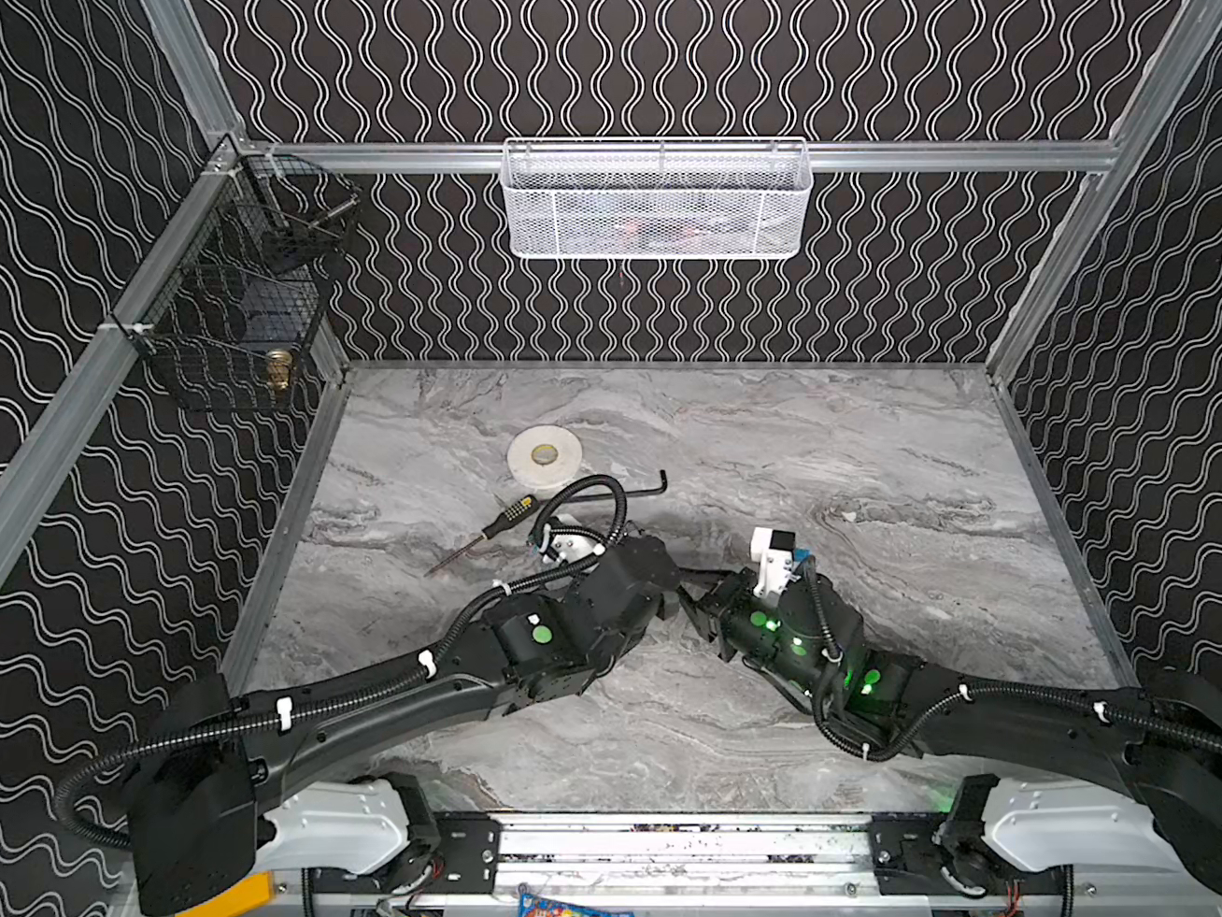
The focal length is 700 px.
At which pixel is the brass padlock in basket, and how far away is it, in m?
(277, 357), 0.826 m
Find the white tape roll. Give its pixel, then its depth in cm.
(540, 457), 109.2 cm
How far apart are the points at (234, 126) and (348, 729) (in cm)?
82.2
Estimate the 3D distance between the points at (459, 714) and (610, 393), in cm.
74.4
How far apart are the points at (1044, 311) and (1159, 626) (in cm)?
51.0
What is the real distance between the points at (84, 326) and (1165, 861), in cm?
103.3
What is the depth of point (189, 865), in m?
0.400
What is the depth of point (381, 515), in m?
1.036
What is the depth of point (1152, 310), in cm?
89.4
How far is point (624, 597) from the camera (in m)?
0.557
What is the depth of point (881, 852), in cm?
75.4
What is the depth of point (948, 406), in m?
1.176
